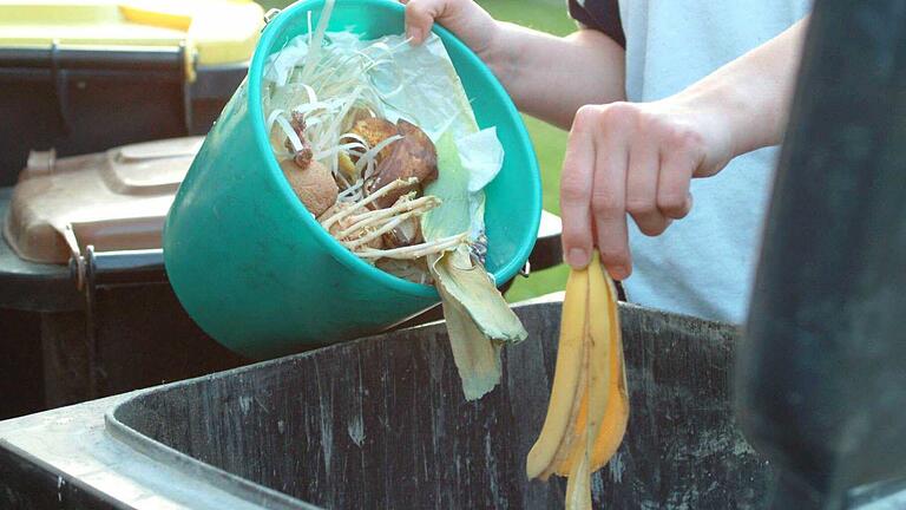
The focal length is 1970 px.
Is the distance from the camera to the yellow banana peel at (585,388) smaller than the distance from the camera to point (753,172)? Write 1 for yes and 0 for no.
1
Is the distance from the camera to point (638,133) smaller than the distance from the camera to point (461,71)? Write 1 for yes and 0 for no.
1
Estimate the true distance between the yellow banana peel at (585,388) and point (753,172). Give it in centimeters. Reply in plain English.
The yellow banana peel at (585,388) and point (753,172) are 51 centimetres apart.
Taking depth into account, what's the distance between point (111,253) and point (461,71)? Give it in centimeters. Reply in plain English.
Point (461,71) lies at a distance from point (111,253) of about 36 centimetres.
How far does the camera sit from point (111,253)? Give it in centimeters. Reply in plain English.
The camera sees point (111,253) at a depth of 170 centimetres.
